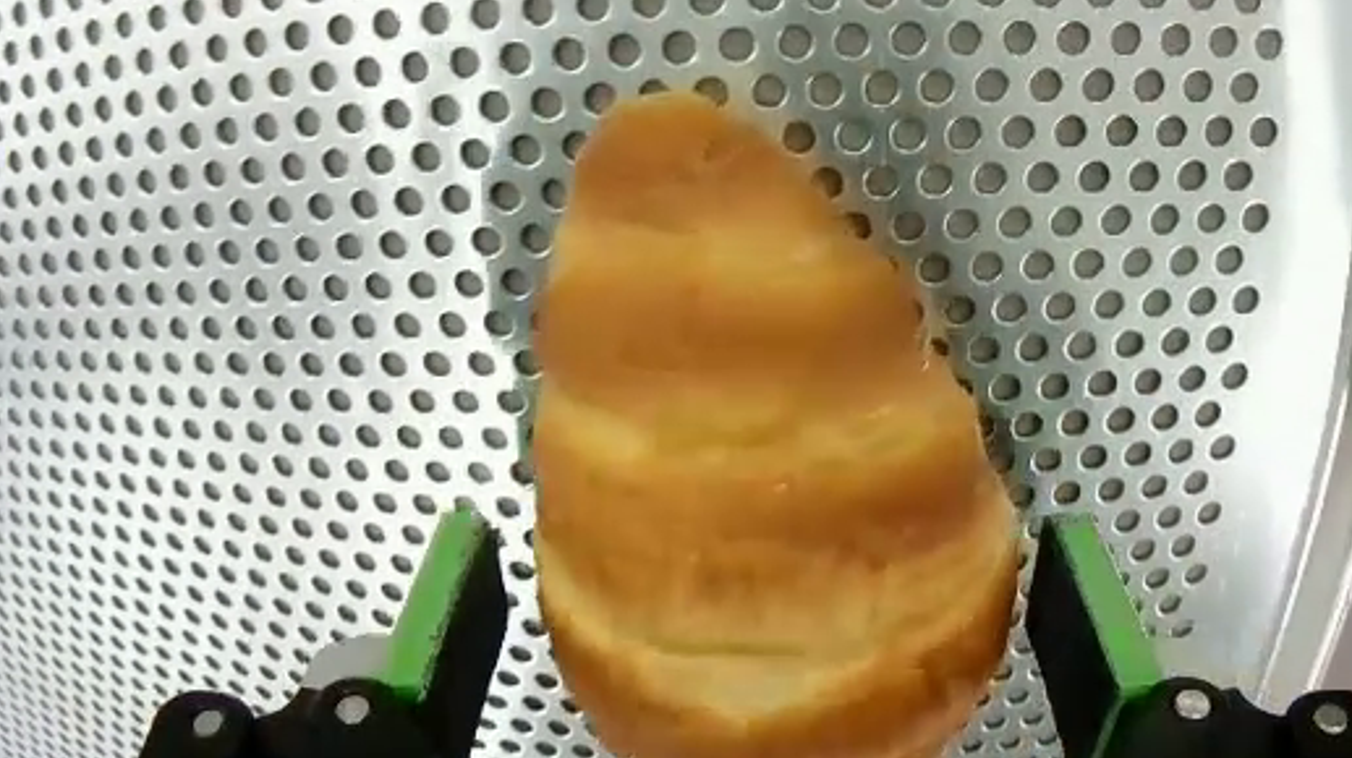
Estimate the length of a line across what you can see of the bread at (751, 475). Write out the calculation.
Actual size ≈ 6.1 cm
Edge pixels: (537, 553), (970, 397)
Size in pixels = √((970 − 537)² + (553 − 397)²) = 460 px
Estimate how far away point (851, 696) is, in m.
0.11
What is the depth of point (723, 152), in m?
0.11
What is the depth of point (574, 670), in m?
0.12
